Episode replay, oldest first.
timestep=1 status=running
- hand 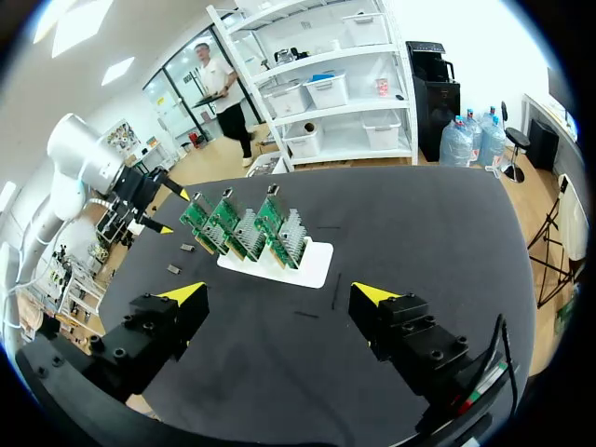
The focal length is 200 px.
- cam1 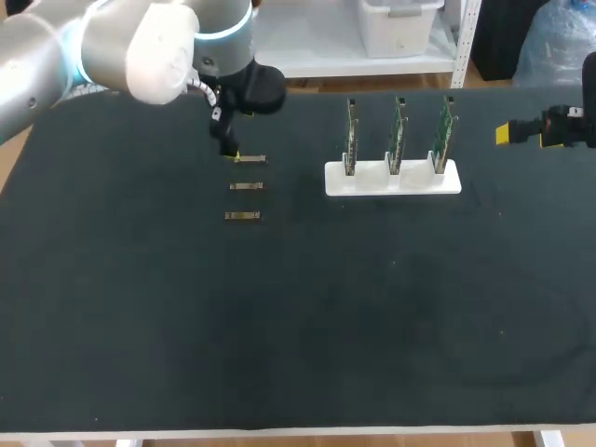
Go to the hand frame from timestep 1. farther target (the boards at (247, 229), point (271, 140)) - Point (271, 140).
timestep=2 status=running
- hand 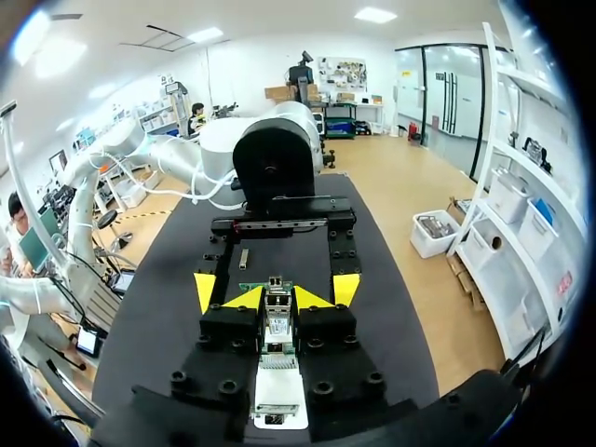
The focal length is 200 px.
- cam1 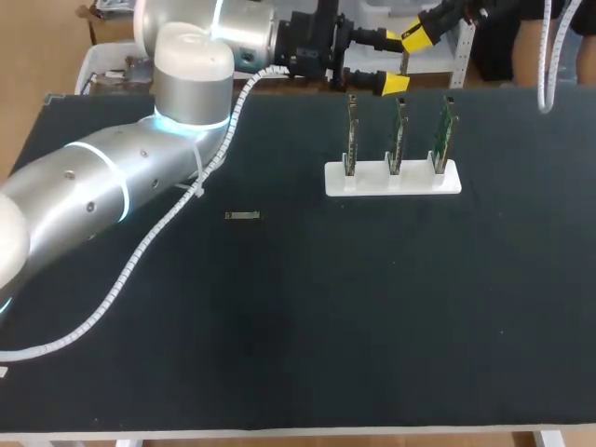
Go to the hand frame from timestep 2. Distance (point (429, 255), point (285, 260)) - 1.332m.
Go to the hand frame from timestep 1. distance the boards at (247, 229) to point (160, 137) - 4.179m.
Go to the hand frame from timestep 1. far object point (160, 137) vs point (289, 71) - Point (160, 137).
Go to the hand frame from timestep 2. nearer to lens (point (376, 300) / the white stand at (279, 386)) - The white stand at (279, 386).
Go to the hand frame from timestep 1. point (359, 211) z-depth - 0.346m.
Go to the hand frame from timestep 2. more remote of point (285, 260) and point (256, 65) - Point (256, 65).
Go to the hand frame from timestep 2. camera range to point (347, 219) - 0.162m.
